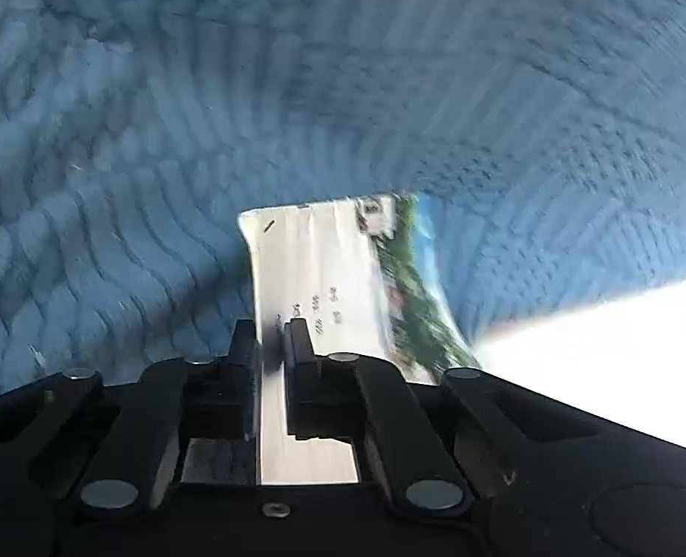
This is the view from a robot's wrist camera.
When the surface at (472, 36) and the surface at (602, 483) are compared by camera distance, the farther is the surface at (472, 36).
From the lens, the surface at (597, 107) is about 8 inches away.
In camera coordinates, the surface at (547, 233) has a depth of 12 inches.
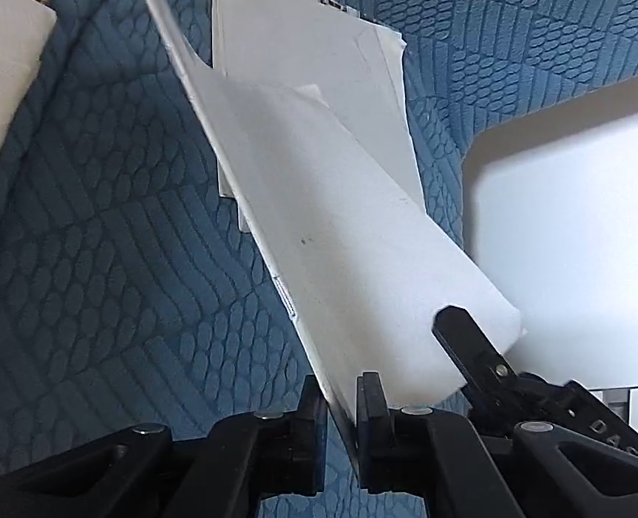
When the surface at (372, 49) and the surface at (149, 186) are compared by camera distance, the farther is the surface at (372, 49).
From the lens, the surface at (218, 372) is about 11 inches away.
In camera coordinates, the surface at (411, 101) has a depth of 18 inches.
